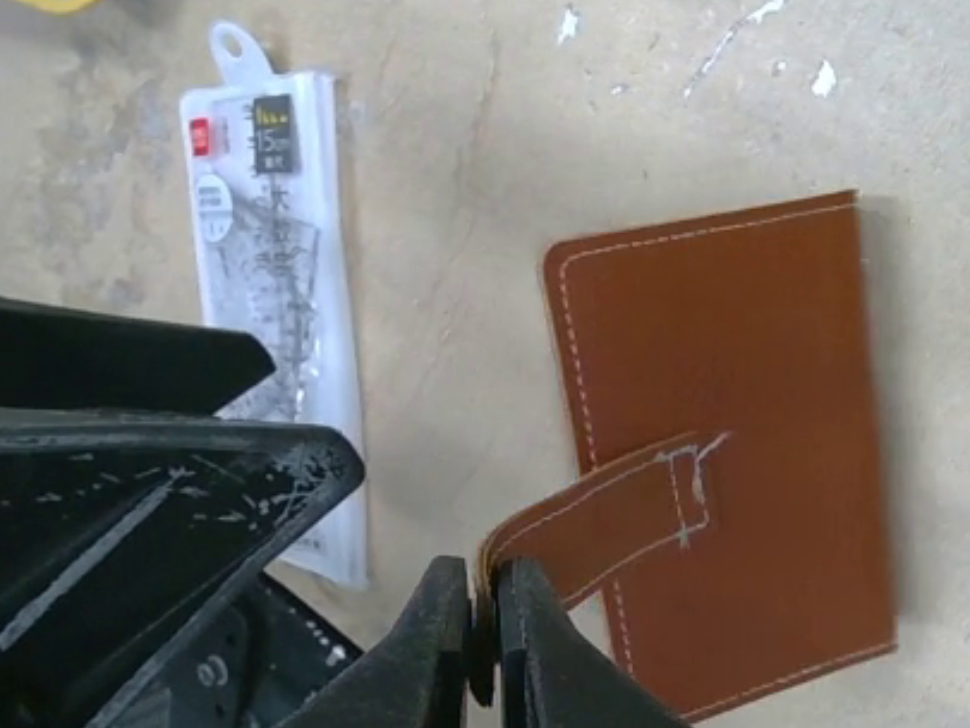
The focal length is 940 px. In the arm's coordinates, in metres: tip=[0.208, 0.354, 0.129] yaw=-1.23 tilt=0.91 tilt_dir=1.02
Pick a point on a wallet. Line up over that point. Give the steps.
Wallet: at (724, 516)
Where the gripper would land: (779, 454)
Error right in the picture ~ 0.009 m (measured in the arm's xy plane; from this camera angle, the point appears left of the landing spot)
Error up in the picture ~ -0.003 m
Picture right, in the arm's axes = (cos(yaw), sin(yaw)) = (cos(-1.23), sin(-1.23)) = (0.334, -0.942)
Picture up, in the arm's axes = (-sin(yaw), cos(yaw)) = (0.942, 0.334)
Move = error right * picture right + error up * picture up = 0.009 * (0.334, -0.942) + (-0.003) * (0.942, 0.334) = (0.000, -0.009) m
Goal = tip + move = (0.208, 0.354) + (0.000, -0.009) = (0.208, 0.345) m
Length of the move = sqrt(0.000**2 + (-0.009)**2) = 0.009 m
Already lined up (within 0.02 m)? 0.009 < 0.02, so yes
